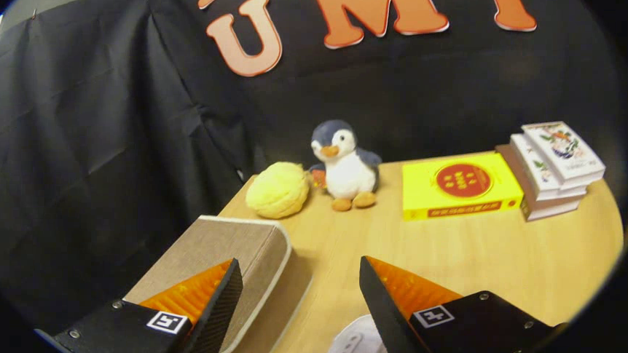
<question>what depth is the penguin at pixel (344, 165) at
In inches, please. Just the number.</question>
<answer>20.7</answer>
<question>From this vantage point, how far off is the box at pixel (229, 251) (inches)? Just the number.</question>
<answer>11.9</answer>
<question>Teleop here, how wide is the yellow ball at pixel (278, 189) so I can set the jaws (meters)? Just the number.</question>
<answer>0.174</answer>
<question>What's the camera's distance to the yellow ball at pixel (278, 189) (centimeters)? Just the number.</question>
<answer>55.5</answer>
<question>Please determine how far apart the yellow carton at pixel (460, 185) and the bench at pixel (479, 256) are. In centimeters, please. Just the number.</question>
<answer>18.5</answer>
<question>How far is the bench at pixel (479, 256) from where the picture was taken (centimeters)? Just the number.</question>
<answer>29.1</answer>
